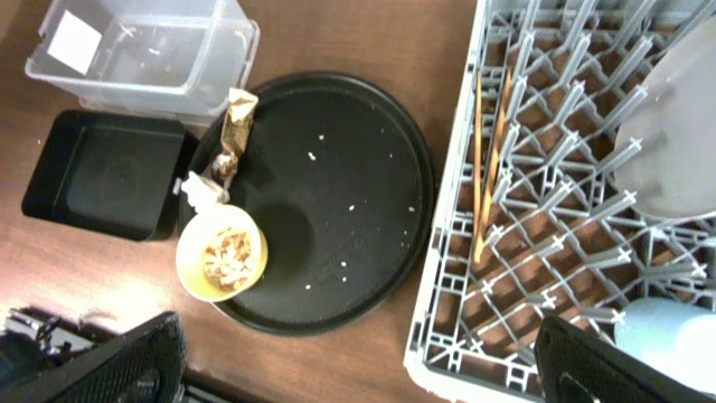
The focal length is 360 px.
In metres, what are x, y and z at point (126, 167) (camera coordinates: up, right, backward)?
(0.054, -0.377, -0.596)

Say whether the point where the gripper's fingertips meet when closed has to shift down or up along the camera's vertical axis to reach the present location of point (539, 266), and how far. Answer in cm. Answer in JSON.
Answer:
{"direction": "down", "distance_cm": 4.0}

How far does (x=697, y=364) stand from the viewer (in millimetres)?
276

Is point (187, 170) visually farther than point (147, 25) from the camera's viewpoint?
No

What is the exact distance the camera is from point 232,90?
53.5 cm

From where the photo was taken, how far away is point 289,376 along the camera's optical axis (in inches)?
17.70

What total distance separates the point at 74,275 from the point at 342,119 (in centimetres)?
49.1

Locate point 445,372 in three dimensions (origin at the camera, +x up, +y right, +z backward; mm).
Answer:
(-185, 98, -389)

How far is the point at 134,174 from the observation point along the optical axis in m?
0.589

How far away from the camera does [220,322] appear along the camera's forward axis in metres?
0.490

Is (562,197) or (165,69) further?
(165,69)

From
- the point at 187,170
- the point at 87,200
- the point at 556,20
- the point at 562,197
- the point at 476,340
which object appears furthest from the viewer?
the point at 87,200

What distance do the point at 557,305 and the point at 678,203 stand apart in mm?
147

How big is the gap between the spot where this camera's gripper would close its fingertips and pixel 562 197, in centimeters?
34.0

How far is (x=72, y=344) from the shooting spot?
49.8cm

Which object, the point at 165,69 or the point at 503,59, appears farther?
the point at 165,69

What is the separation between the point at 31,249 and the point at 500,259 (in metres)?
0.735

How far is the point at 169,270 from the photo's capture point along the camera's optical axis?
0.530 meters

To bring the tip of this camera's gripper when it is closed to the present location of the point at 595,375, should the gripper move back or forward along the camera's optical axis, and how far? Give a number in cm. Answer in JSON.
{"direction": "back", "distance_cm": 2.3}

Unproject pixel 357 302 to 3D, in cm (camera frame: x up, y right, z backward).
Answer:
(-12.7, 0.3, -44.9)

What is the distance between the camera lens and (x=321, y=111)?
1.738 feet

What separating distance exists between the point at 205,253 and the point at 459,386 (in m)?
0.359

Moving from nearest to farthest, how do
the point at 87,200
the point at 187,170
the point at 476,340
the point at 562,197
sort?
1. the point at 562,197
2. the point at 476,340
3. the point at 187,170
4. the point at 87,200

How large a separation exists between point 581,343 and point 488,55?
0.485 meters

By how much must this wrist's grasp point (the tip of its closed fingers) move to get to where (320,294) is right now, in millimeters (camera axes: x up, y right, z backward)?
(-86, -44, -369)

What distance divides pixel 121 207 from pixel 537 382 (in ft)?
2.051

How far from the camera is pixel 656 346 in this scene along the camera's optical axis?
0.302 m
